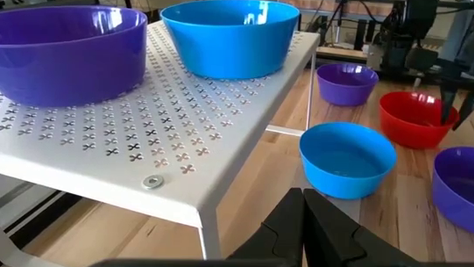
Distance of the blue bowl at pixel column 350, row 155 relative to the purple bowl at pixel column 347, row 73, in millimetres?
257 mm
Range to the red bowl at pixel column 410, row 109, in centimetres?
49.9 cm
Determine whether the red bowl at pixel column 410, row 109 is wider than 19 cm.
no
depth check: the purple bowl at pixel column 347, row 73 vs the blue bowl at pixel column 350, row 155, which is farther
the purple bowl
